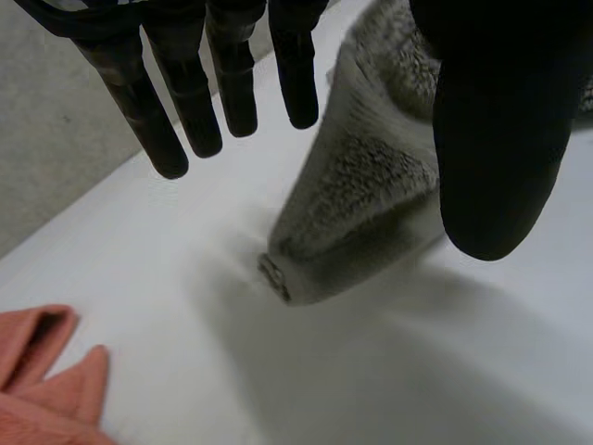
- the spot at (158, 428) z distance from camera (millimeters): 150
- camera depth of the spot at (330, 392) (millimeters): 131
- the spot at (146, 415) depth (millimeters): 159
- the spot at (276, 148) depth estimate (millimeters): 311
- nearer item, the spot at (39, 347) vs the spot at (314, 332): spot at (314, 332)
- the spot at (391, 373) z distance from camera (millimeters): 131
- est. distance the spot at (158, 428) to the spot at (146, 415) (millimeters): 12
